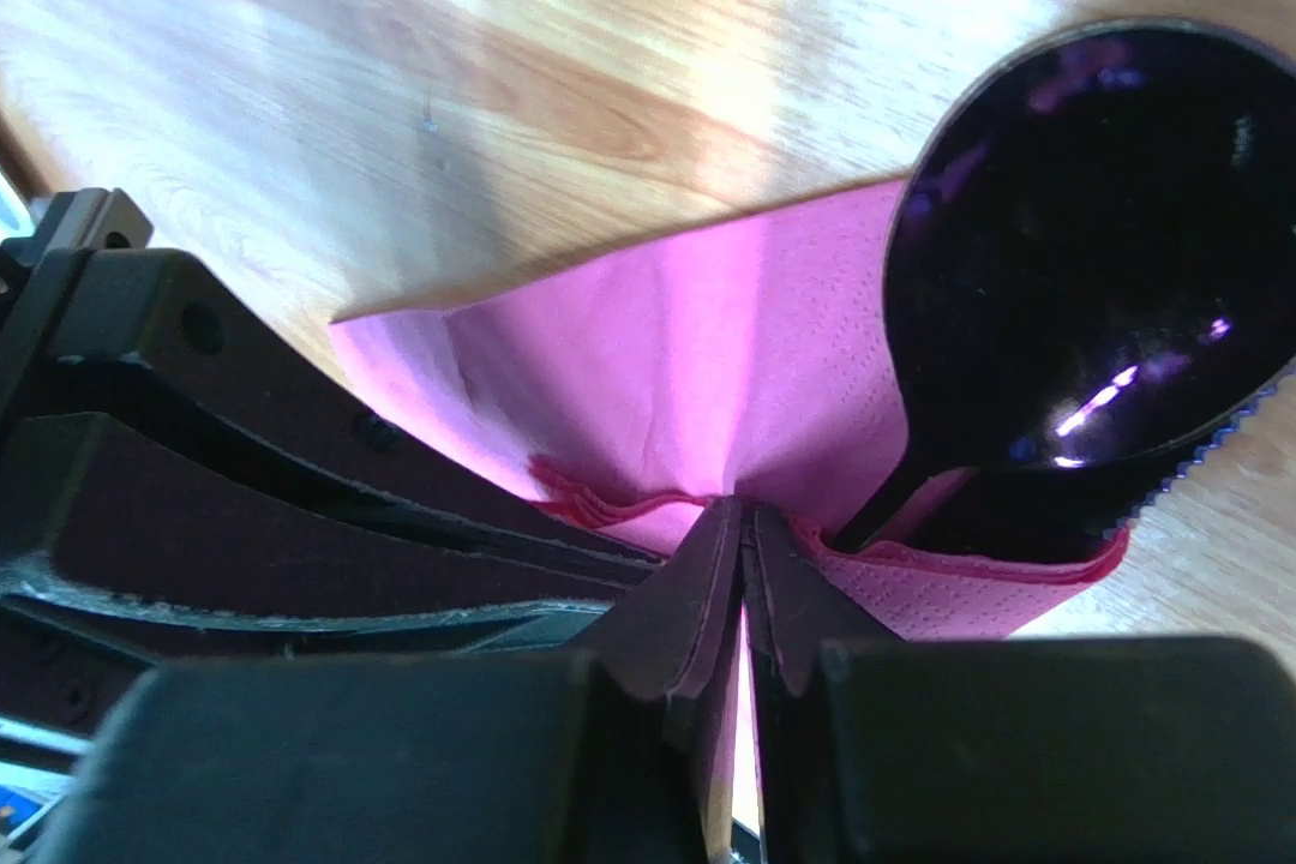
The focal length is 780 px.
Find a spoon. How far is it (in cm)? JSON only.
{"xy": [1135, 223], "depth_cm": 7.4}
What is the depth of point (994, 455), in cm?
9.9
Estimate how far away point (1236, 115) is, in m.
0.07
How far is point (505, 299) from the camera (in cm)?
15.1
